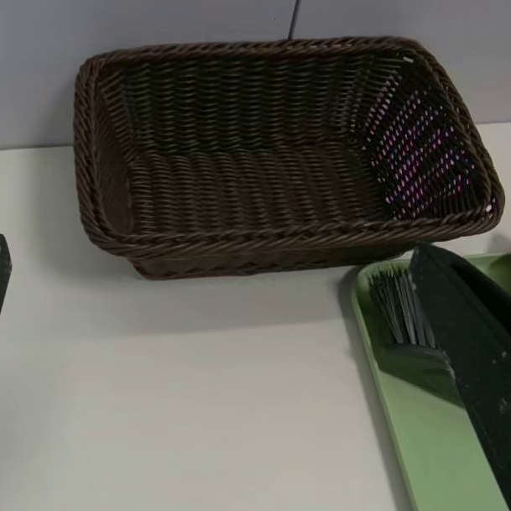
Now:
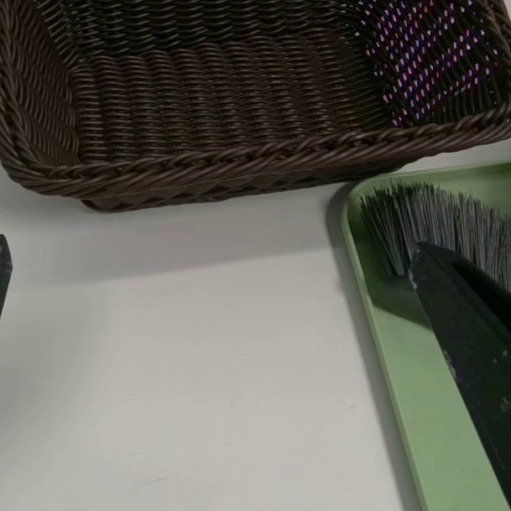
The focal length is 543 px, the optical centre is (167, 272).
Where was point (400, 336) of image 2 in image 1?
[402, 395]
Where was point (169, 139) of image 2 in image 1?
[208, 223]
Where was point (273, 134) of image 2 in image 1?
[294, 223]
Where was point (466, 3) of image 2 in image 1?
[450, 130]
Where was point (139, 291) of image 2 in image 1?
[180, 345]
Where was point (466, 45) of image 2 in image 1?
[451, 161]
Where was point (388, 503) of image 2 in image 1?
out of view
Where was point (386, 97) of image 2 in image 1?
[388, 199]
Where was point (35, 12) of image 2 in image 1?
[108, 118]
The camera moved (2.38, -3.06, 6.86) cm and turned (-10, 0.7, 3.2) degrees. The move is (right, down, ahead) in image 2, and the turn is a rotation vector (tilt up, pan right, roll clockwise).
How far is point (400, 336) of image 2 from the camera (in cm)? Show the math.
Match in image 1: (402, 395)
Lens distortion: small
Corrected for the turn = (402, 395) rotated by (10, -0.7, -3.2) degrees = (393, 285)
Disparity in y = 285 - 336 = -51 px
Pixels from centre = 285 - 272 = 13 px
Depth = (focal length × move down - pixels from centre × move ahead) / disparity = (543 × (-3.06) - 13 × 6.86) / (-51) = (-1661.58 - 89.18) / (-51) = -1750.76 / (-51) = 34.3 cm
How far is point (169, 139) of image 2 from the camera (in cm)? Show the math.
Match in image 1: (208, 223)
Lens distortion: small
Corrected for the turn = (208, 223) rotated by (10, -0.7, -3.2) degrees = (197, 123)
Disparity in x = 197 - 169 = 28 px
Pixels from centre = 197 - 167 = 30 px
Depth = (focal length × move right - pixels from centre × move ahead) / disparity = (543 × 2.38 - 30 × 6.86) / 28 = (1292.34 - 205.8) / 28 = 1086.54 / 28 = 38.8 cm
